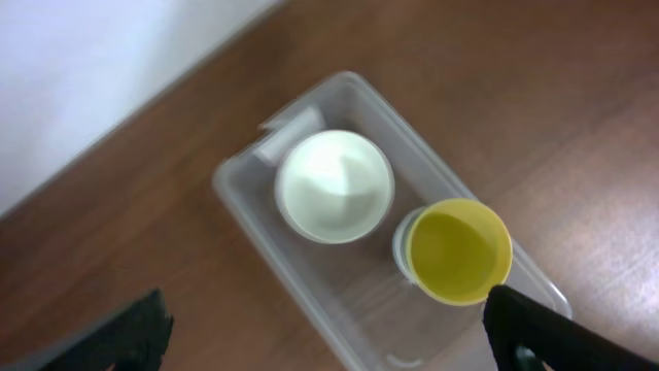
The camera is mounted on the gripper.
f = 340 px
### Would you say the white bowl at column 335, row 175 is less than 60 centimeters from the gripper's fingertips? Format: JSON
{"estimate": true}

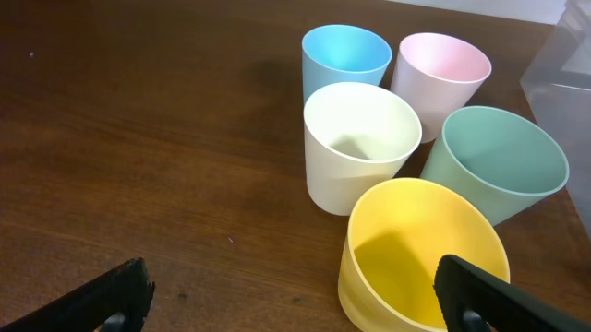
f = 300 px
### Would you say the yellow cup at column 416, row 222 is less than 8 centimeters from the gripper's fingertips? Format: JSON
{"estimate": false}

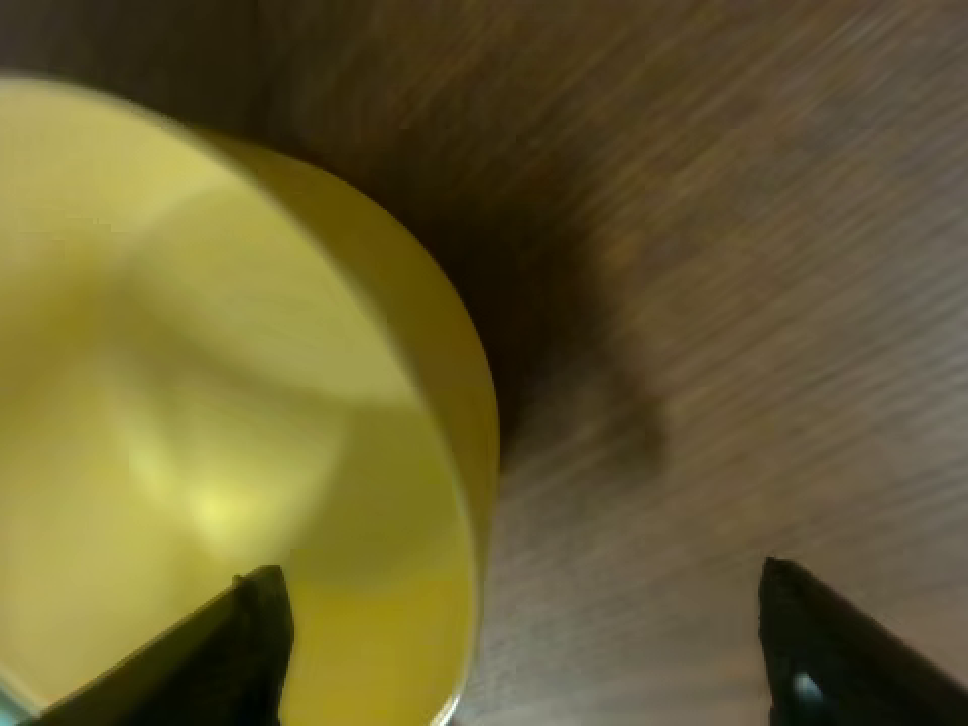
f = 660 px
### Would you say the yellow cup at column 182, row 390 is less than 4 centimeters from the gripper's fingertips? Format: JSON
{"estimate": false}

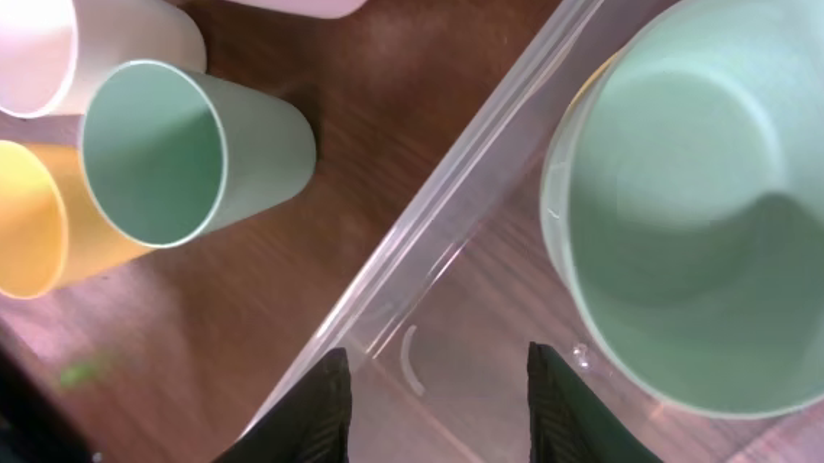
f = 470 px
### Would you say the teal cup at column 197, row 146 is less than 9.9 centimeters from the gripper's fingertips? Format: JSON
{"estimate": false}

